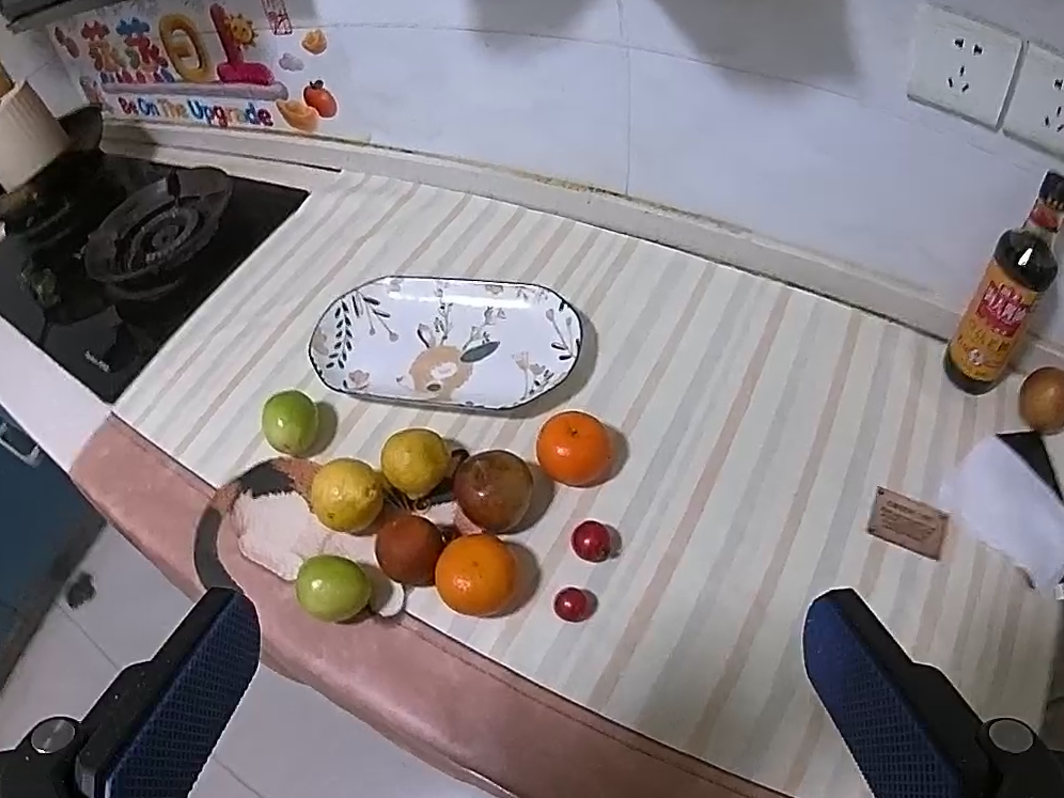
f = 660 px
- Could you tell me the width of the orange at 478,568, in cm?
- 6.1cm.
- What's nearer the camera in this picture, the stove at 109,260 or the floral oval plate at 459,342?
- The floral oval plate.
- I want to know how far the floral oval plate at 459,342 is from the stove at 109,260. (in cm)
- 56.6cm.
